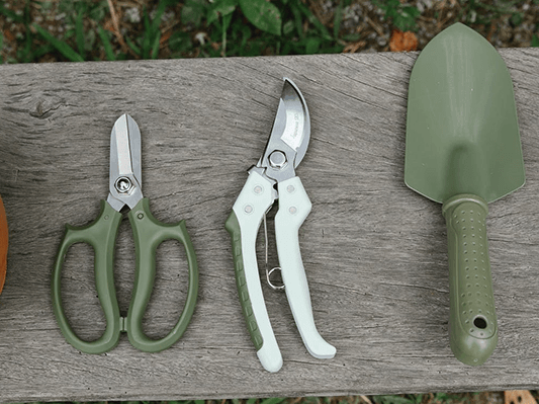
Q1. Please tell me the depth of the garden scissors located at [285, 229] as seen from the camera.
A1. It's 59.2 cm away.

Q2. What depth would a depth sensor at the camera report for the shear spring?
A2. 60.7 cm, roughly.

Q3. distance camera the point at [40, 172]
A3. Depth: 61.4 cm.

Q4. Estimate depth: the point at [348, 150].
A4. I'd say 62.7 cm.

Q5. In three-dimensional space, how far apart are the shear spring located at [268, 256] and the garden scissors located at [285, 229]?
A5. Looks like 2.9 cm.

Q6. distance camera the point at [55, 169]
A6. Roughly 61.4 cm.

Q7. What distance is the point at [227, 165] from the camera at?
A7. The depth is 62.2 cm.

Q8. I want to know how far the point at [55, 169] is from the point at [40, 172].
A8. 1.1 cm

